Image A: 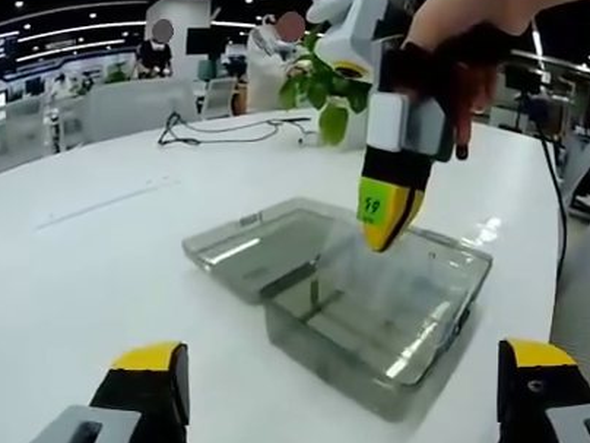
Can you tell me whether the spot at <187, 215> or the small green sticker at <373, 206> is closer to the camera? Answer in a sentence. In the depth comparison of the spot at <187, 215> and the small green sticker at <373, 206>, the closer one is the small green sticker at <373, 206>.
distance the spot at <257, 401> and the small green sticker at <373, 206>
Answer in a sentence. The spot at <257, 401> and the small green sticker at <373, 206> are 0.141 metres apart.
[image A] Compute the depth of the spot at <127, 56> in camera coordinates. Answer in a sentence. The distance from the camera to the spot at <127, 56> is 4.203 metres.
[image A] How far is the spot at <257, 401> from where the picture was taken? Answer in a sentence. The distance from the camera to the spot at <257, 401> is 0.168 metres.
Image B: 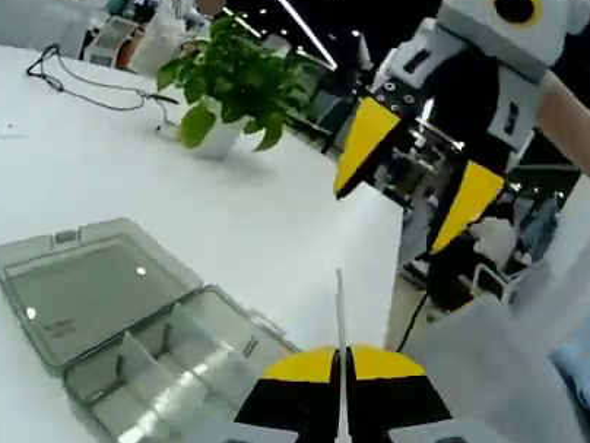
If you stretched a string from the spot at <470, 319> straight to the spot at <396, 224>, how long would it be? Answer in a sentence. Taking depth into account, the spot at <470, 319> and the spot at <396, 224> are 0.885 metres apart.
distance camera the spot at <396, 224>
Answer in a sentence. The distance between the camera and the spot at <396, 224> comes out to 1.167 metres.
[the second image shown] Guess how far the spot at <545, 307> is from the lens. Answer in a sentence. The range from the camera to the spot at <545, 307> is 1.555 metres.
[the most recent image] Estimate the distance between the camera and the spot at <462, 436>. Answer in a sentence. As far as I can tell, the spot at <462, 436> is 0.046 metres from the camera.
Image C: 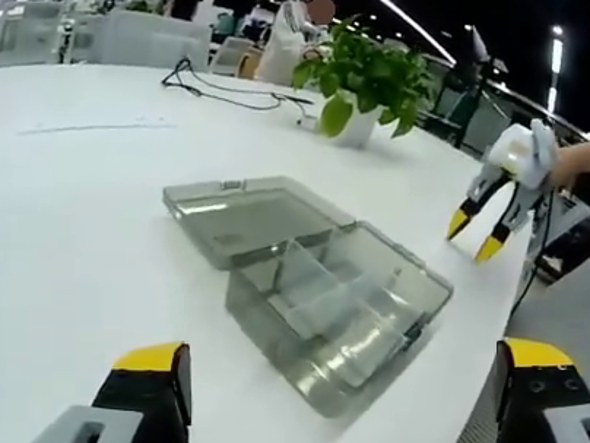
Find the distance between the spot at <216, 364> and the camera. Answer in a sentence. The distance between the lens and the spot at <216, 364> is 0.176 metres.
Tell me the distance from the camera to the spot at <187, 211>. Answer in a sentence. The camera is separated from the spot at <187, 211> by 0.257 metres.
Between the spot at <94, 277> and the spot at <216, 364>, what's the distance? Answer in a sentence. The actual distance between the spot at <94, 277> and the spot at <216, 364> is close to 0.113 metres.
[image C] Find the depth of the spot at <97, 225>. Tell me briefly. The scene depth at the spot at <97, 225> is 0.238 metres.
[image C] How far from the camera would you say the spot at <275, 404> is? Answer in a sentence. The spot at <275, 404> appears at a camera distance of 0.164 metres.
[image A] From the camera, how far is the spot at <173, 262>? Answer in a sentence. The camera is separated from the spot at <173, 262> by 0.300 metres.
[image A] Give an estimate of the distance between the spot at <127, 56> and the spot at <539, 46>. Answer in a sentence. Between the spot at <127, 56> and the spot at <539, 46>, the distance is 6.934 metres.
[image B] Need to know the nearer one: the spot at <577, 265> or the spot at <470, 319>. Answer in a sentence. Of the spot at <577, 265> and the spot at <470, 319>, nearest the camera position is the spot at <470, 319>.
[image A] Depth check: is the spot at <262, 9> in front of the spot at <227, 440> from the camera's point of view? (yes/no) no
